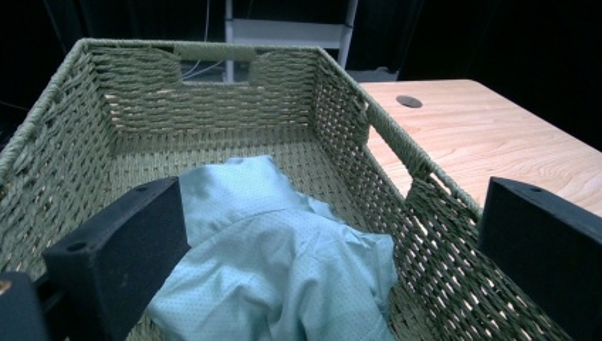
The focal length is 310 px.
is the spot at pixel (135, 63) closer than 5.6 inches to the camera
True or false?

False.

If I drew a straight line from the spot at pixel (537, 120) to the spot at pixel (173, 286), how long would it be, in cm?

69.1

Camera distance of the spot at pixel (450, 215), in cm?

20.2

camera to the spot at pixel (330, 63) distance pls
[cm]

35.0

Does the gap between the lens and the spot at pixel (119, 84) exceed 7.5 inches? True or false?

True.

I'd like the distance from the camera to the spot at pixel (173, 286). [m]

0.196

